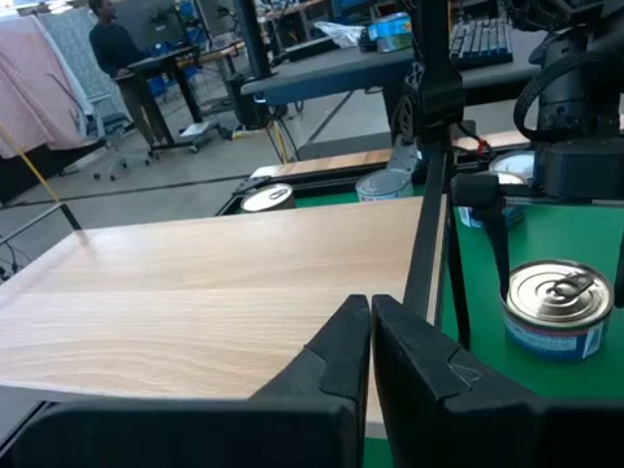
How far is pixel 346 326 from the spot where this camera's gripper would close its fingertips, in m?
0.027

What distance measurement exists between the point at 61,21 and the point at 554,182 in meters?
5.087

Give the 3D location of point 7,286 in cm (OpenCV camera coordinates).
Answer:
(-27.2, 4.7, 38.5)

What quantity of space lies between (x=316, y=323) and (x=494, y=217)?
0.636 feet

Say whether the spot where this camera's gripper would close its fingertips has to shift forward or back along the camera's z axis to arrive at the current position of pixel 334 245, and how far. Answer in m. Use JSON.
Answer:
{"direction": "forward", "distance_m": 0.184}

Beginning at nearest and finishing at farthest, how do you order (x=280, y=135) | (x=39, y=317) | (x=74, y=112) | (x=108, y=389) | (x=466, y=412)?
(x=466, y=412) → (x=108, y=389) → (x=39, y=317) → (x=280, y=135) → (x=74, y=112)

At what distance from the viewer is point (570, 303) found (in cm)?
32.7

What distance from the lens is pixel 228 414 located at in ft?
0.114

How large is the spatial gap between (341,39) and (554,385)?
3.458 ft

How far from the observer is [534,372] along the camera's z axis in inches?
12.80

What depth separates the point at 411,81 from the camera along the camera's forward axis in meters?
0.588

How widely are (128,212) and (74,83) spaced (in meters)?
1.934

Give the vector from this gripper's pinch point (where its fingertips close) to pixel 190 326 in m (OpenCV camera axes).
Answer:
(-0.089, 0.036, 0.149)

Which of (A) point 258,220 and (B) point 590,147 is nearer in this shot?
(B) point 590,147

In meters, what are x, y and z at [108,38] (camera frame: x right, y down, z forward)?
(-1.729, -1.666, 3.656)

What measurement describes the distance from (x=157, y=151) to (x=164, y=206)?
61.75 inches

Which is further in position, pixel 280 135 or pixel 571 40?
pixel 280 135

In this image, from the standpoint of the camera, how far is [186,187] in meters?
3.370

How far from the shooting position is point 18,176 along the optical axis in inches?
158.68

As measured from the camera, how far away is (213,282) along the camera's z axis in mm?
295

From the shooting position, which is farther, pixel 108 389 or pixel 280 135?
pixel 280 135

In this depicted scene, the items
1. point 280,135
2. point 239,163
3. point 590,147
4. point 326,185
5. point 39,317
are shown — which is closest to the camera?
point 590,147

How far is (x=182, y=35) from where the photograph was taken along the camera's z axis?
3905mm

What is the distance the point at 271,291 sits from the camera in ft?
0.876

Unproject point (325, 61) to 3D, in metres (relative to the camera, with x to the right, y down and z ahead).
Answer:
(0.034, -0.420, 1.028)

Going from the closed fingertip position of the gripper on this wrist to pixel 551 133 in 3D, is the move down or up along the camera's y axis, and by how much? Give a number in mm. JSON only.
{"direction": "up", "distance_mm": 98}

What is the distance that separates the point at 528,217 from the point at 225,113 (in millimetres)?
4585
